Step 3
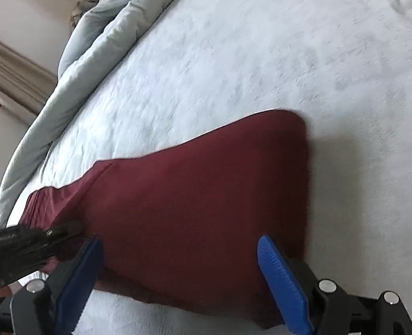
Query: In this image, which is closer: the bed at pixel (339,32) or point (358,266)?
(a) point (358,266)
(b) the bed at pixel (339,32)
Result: a
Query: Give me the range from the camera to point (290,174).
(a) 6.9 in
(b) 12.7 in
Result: a
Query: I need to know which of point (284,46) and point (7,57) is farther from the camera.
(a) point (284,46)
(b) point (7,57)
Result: b
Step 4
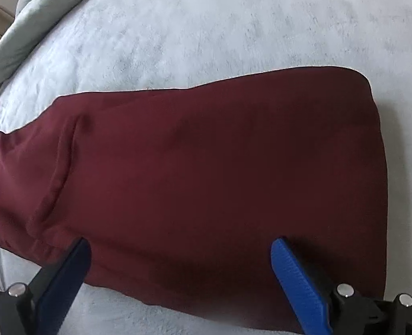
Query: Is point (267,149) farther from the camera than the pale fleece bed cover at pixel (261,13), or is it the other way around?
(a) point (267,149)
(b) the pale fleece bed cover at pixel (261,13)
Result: b
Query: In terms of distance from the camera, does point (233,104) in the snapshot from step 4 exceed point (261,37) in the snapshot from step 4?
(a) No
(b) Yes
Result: a
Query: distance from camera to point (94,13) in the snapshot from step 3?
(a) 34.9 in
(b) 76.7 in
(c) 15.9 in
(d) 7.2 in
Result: a
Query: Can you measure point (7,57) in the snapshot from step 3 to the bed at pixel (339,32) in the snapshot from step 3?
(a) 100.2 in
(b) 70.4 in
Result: b
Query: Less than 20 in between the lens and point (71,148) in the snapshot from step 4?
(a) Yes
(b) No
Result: a
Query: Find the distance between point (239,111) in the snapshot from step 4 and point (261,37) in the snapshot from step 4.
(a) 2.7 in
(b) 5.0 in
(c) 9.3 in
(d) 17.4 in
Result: b
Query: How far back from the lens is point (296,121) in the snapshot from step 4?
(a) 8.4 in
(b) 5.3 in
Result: b
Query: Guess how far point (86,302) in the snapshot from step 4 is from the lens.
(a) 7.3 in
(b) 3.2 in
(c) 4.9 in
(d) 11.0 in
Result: a
